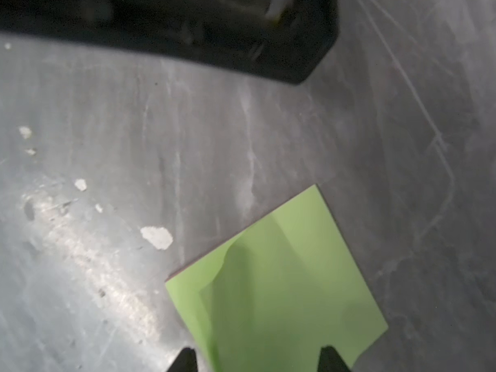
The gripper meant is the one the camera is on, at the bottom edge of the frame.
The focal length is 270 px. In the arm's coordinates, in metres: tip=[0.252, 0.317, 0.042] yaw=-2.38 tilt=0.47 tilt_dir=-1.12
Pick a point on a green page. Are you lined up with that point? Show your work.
Green page: pixel (274, 297)
Going straight down, the gripper lands at: (242, 326)
Error right in the image ≈ 0.014 m
Error up in the image ≈ 0.012 m
Image right, in the arm's axes = (cos(yaw), sin(yaw)) = (cos(-2.38), sin(-2.38)) = (-0.724, -0.690)
Image up, in the arm's axes = (-sin(yaw), cos(yaw)) = (0.690, -0.724)
Move = error right · image right + error up · image up = 0.014 · (-0.724, -0.690) + 0.012 · (0.690, -0.724) = (-0.002, -0.018) m
Target = tip + move = (0.252, 0.317) + (-0.002, -0.018) = (0.250, 0.299) m
Distance to move = √((-0.002)² + (-0.018)²) = 0.018 m
Lined up (within 0.02 m)? 0.018 < 0.02, so yes
